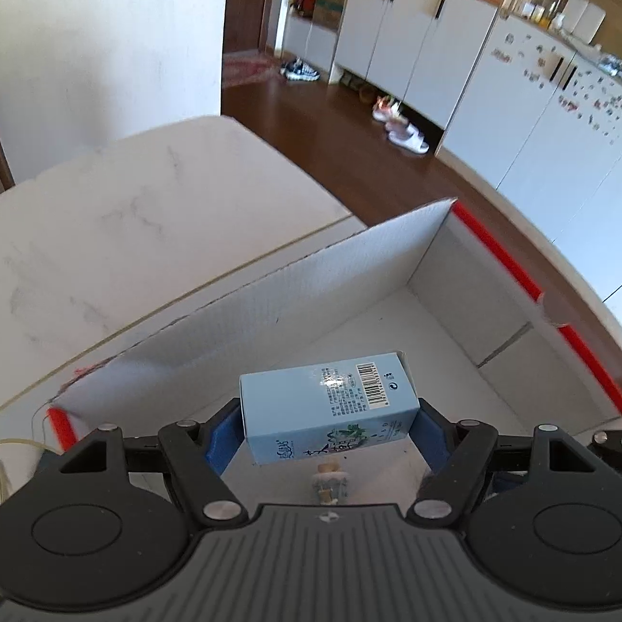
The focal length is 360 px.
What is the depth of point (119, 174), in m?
0.35
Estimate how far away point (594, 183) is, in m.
1.17
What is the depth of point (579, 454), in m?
0.07
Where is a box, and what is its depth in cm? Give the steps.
Position in the image: (322, 409)
Opposite edges: (243, 421), (416, 395)
Size in the image = sqrt((416 - 243)**2 + (421 - 395)**2) = 175 px
Actual size ~ 6.2 cm
Distance = focal length * actual size / size in the image = 360 * 6.2 / 175 = 12.8 cm
